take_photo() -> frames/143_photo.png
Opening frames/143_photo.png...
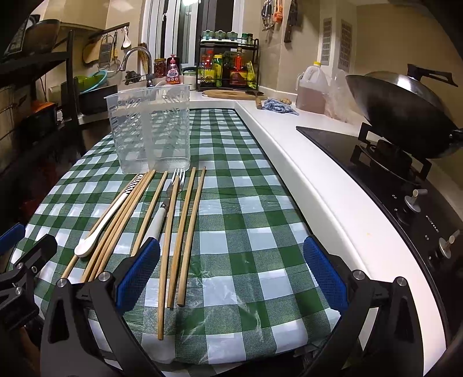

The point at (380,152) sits 0.311 metres from the camera.
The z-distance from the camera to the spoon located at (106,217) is 0.201 metres.
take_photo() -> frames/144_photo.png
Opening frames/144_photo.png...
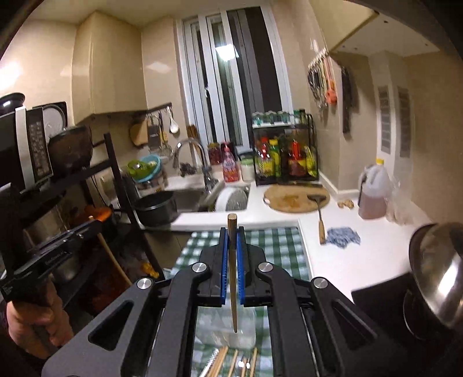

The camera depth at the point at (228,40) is 0.991 metres.
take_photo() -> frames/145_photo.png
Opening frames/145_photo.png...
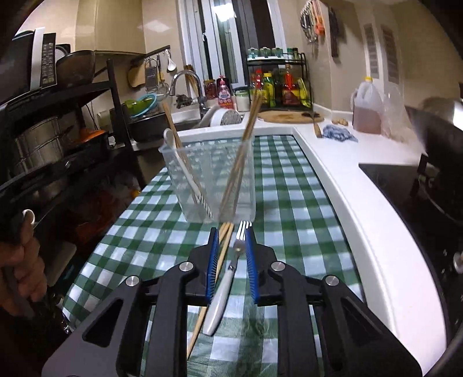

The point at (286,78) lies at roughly 0.910 metres from the camera.
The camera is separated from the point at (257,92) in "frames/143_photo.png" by 0.780 metres.
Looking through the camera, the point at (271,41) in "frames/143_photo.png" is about 0.727 metres away.
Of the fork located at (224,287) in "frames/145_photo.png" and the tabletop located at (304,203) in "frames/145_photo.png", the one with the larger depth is the tabletop.
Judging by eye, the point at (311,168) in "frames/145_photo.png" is 0.468 metres from the camera.
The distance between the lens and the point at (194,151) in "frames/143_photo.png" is 0.379 metres.
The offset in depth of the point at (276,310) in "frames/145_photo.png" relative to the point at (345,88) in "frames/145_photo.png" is -0.442 metres.
